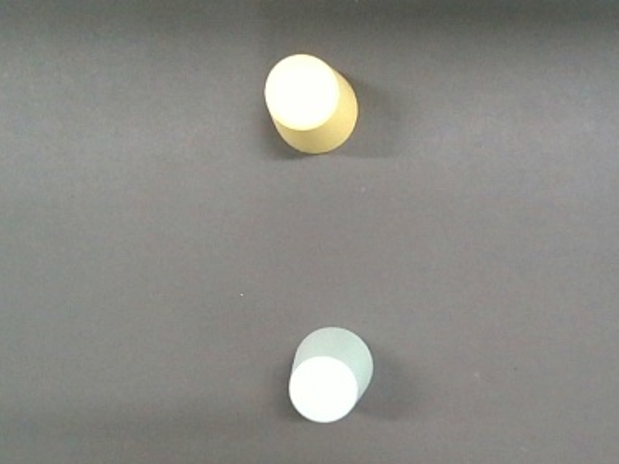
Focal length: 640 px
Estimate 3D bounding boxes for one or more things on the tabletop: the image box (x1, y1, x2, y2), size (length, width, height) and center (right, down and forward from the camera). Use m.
1. yellow cylinder: [264, 54, 358, 154], [0.066, 0.064, 0.090], [0.007, -0.102, 0.552] m

